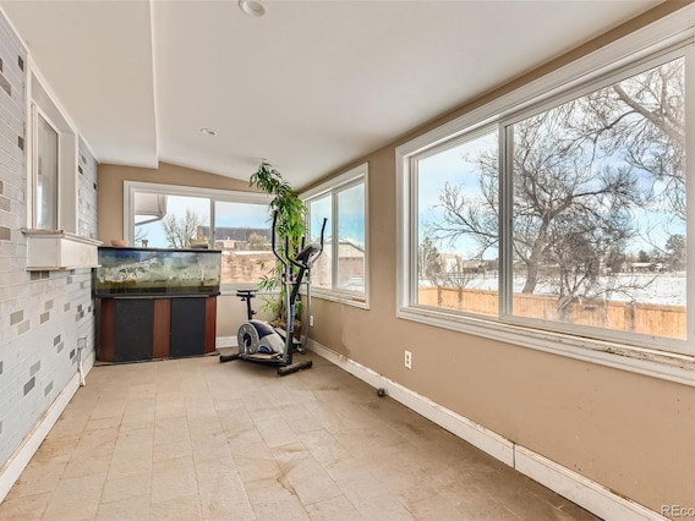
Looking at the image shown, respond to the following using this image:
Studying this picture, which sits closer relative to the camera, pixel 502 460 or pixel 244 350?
pixel 502 460

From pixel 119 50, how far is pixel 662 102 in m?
2.72

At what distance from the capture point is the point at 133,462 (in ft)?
6.84

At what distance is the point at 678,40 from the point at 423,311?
6.43 ft

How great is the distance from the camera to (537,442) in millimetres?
1956

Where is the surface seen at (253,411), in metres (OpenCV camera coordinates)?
(-0.69, 1.11, 2.80)

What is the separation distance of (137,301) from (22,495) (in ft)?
8.70

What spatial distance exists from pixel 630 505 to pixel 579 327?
74cm

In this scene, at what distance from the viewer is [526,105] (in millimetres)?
2106

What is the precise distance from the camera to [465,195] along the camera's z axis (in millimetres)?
2603

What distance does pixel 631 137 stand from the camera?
1.69m

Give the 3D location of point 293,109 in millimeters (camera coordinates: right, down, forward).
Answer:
(-410, -1136, 2882)

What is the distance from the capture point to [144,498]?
5.84 ft

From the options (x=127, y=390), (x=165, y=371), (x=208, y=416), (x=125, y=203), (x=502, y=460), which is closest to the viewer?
(x=502, y=460)

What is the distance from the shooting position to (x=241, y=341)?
164 inches

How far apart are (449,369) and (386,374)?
805 millimetres

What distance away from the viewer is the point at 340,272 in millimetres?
4375

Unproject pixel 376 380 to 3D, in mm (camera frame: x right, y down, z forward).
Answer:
(249, 1046, 3323)

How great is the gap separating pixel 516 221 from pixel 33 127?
299 centimetres

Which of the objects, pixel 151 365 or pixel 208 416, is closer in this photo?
pixel 208 416

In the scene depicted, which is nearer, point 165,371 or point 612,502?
point 612,502

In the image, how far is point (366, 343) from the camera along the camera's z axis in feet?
11.7

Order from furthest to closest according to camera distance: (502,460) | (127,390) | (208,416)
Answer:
(127,390)
(208,416)
(502,460)
